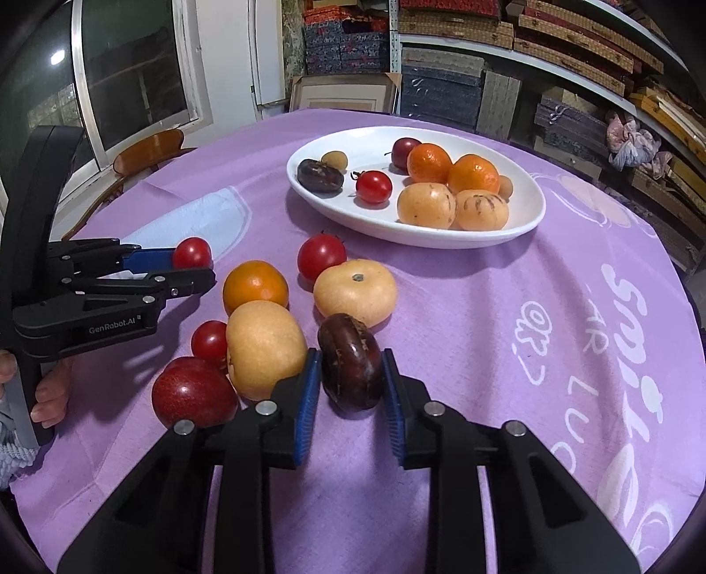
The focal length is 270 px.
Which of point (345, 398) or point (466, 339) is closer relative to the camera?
point (345, 398)

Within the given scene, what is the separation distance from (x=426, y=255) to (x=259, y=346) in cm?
13.9

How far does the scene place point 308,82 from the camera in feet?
3.875

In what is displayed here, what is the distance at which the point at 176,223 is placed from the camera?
0.751 ft

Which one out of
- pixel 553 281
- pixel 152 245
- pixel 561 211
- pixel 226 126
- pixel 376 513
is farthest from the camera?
pixel 226 126

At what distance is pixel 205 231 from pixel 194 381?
0.180m

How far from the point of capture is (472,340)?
5.68 inches

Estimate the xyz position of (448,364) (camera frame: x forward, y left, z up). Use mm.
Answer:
(136, -54, -40)

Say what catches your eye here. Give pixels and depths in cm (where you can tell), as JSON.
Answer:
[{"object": "pale yellow fruit", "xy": [265, 349], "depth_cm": 10.1}, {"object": "white dish", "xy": [525, 212]}, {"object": "purple-clothed counter", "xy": [508, 309], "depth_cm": 15.7}, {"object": "dark purple fruit", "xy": [351, 362], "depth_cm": 10.4}, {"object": "red plum", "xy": [194, 393], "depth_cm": 9.3}, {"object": "orange fruit", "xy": [255, 286], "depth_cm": 13.4}]

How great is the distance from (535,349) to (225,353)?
18.0 cm

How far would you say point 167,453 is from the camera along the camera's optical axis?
51 mm

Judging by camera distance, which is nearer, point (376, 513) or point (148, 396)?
point (376, 513)

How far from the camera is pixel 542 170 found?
1.130ft

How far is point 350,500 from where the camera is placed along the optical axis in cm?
9.3

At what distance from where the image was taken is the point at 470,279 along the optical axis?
0.176 meters

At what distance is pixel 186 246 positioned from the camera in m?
0.172

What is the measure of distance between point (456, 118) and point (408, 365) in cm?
132.7

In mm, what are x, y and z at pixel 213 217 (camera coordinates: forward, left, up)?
(245, 138, 74)
